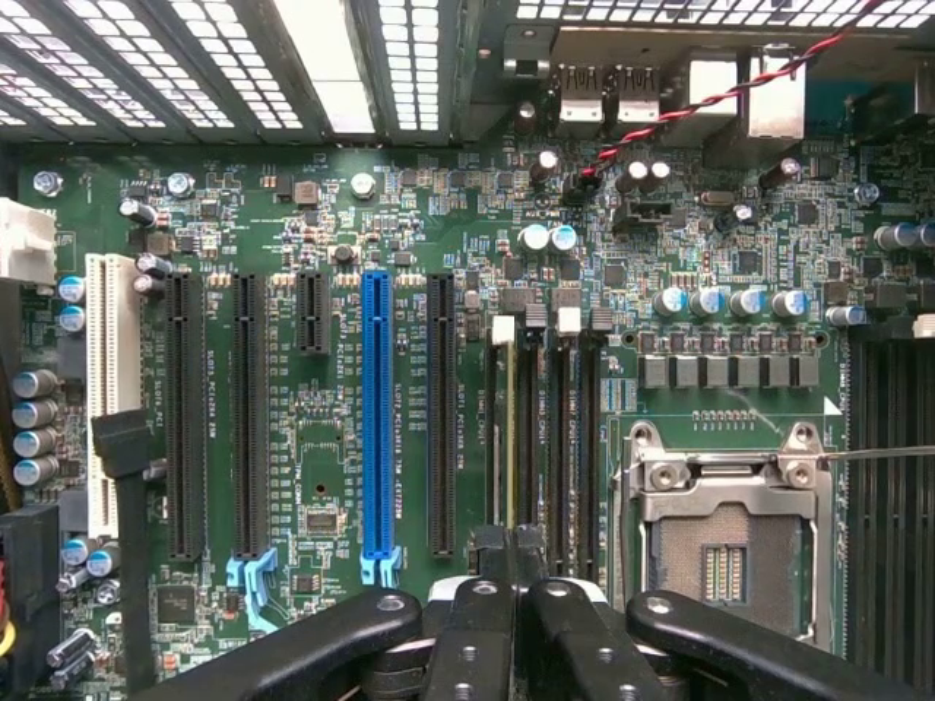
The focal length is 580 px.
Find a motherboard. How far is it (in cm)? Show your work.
Position in the image: (384, 351)
Endpoints: (34, 424), (847, 394)
Apparent span = sqrt((847 - 34)**2 + (424 - 394)**2) = 814 px
True span ~ 27.1 cm
Distance = focal length * true span / apparent span = 580 * 27.1 / 814 = 19.3 cm
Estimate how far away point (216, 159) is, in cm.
18.8
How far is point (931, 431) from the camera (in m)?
0.198
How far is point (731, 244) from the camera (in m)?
0.197
